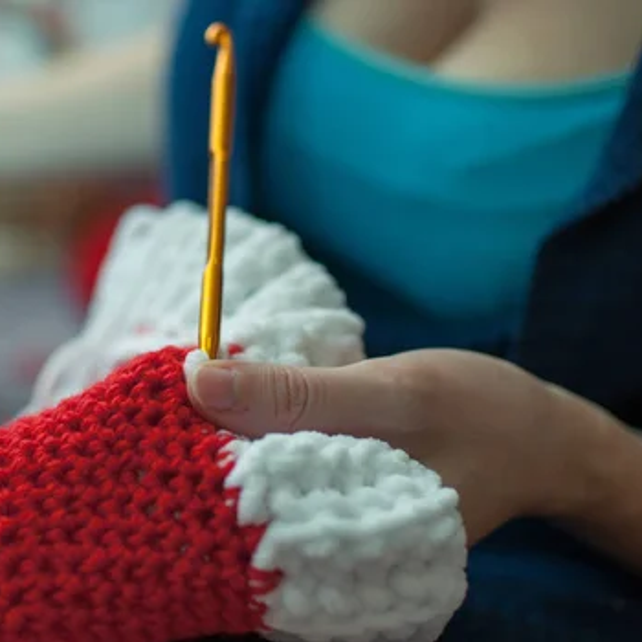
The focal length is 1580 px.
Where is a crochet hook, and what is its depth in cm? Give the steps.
Pixel: (217, 191)
Endpoints: (210, 356), (224, 26)
Span in the image = √((224 - 210)² + (356 - 26)²) = 330 px
Actual span ≈ 11.2 cm
Depth = focal length · actual span / span in the image = 1580 · 11.2 / 330 = 53.6 cm
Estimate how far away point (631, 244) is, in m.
0.62
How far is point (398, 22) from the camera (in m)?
0.68
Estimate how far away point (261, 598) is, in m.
0.49
